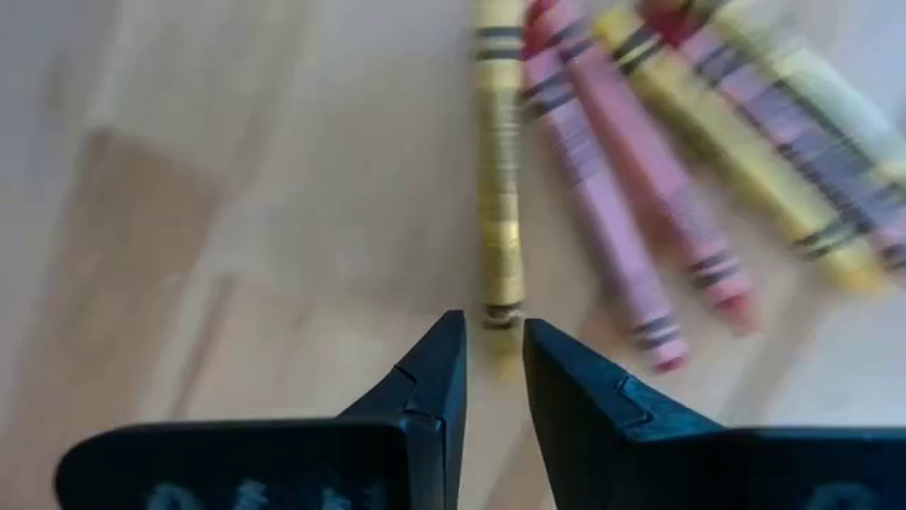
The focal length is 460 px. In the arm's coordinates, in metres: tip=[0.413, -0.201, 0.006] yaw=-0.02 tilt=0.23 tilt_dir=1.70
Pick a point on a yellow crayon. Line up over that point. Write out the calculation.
Yellow crayon: pixel (813, 227)
Going straight down, the gripper lands at: (504, 325)
Gap right in the image ≈ 0.070 m
Gap up in the image ≈ 0.025 m
Image right, in the arm's axes = (cos(yaw), sin(yaw)) = (cos(-0.02), sin(-0.02)) = (1.000, -0.020)
Image up, in the arm's axes = (-sin(yaw), cos(yaw)) = (0.020, 1.000)
Move = gap right × image right + gap up × image up = 0.070 × (1.000, -0.020) + 0.025 × (0.020, 1.000) = (0.071, 0.024) m
New position = tip + move = (0.413, -0.201) + (0.071, 0.024) = (0.484, -0.177) m
Length of the move = √(0.071² + 0.024²) = 0.075 m
Already lined up (within 0.02 m)? 0.075 ≥ 0.02, so no
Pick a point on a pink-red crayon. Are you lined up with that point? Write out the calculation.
Pink-red crayon: pixel (627, 132)
Going straight down, the gripper lands at: (504, 325)
Gap right in the image ≈ 0.027 m
Gap up in the image ≈ 0.047 m
Image right, in the arm's axes = (cos(yaw), sin(yaw)) = (cos(-0.02), sin(-0.02)) = (1.000, -0.020)
Image up, in the arm's axes = (-sin(yaw), cos(yaw)) = (0.020, 1.000)
Move = gap right × image right + gap up × image up = 0.027 × (1.000, -0.020) + 0.047 × (0.020, 1.000) = (0.028, 0.046) m
New position = tip + move = (0.413, -0.201) + (0.028, 0.046) = (0.441, -0.155) m
Length of the move = √(0.028² + 0.046²) = 0.054 m
Lined up (within 0.02 m)? 0.054 ≥ 0.02, so no
